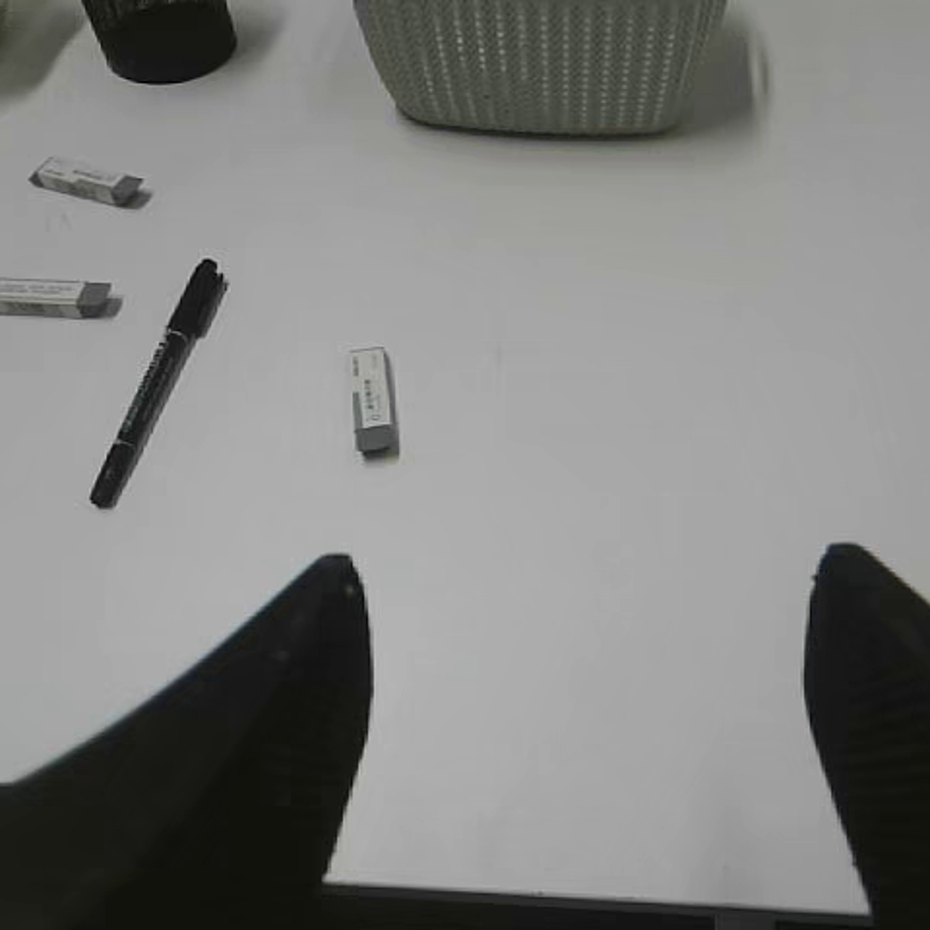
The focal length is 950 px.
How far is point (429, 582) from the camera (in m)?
0.370
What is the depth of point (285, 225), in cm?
49.0
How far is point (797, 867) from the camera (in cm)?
31.3
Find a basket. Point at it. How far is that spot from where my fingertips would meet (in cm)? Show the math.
Where the fingertips would meet: pixel (595, 629), depth ≈ 12.1 cm
Basket: pixel (543, 61), depth ≈ 49.5 cm
Ahead = object depth − fingertip depth = 49.5 − 12.1 = 37.4 cm
Right of the fingertips ≈ -3.0 cm
Down from the fingertips ≈ -21.7 cm
Total distance = √(ahead² + right² + down²) = √(37.4² + (-3.0)² + (-21.7)²) = 43.3 cm
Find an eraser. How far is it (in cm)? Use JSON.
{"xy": [371, 400], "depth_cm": 41.1}
